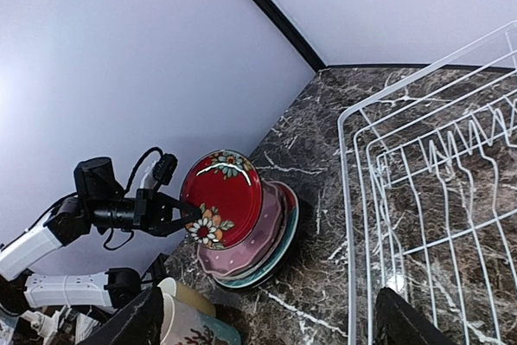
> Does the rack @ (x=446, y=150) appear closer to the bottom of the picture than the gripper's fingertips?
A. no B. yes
A
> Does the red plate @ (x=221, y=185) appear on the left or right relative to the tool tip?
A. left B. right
A
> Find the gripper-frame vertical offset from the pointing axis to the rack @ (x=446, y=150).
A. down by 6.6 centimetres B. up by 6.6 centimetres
A
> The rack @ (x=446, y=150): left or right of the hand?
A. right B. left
A
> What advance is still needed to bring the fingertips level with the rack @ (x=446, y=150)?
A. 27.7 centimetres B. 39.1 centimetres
A
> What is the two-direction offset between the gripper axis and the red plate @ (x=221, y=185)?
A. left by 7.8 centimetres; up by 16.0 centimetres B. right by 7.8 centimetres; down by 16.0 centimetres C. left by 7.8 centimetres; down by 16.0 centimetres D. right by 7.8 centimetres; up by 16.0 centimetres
C
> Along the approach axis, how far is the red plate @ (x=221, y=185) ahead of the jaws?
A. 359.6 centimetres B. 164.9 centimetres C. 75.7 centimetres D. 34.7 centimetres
D
